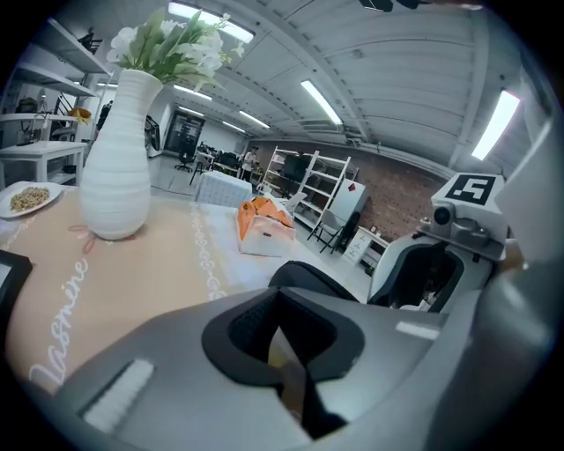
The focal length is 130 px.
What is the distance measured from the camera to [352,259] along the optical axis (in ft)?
8.257

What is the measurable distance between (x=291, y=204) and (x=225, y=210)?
1.764m

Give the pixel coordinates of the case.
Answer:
[315, 281]

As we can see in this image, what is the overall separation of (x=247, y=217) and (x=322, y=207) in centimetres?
335.9

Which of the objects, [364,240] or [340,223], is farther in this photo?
[340,223]

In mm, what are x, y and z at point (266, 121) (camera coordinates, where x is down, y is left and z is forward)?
(-3625, 401, 4098)

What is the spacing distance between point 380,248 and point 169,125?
7.570 m

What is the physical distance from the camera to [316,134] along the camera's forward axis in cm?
334.6

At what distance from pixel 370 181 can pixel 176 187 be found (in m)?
4.343

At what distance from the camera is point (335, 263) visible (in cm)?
223.9

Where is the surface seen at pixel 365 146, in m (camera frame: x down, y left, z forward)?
(-1.822, -2.087, 2.585)

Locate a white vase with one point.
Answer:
(115, 159)

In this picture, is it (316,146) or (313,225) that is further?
(316,146)

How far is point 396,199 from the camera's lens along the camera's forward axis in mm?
2308

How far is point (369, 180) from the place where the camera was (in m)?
2.710

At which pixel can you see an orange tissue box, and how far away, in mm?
(263,232), 212 mm

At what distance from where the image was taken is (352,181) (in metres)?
2.542

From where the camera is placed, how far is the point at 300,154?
3736 millimetres

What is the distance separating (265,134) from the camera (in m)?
4.863

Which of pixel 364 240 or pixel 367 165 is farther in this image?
pixel 367 165
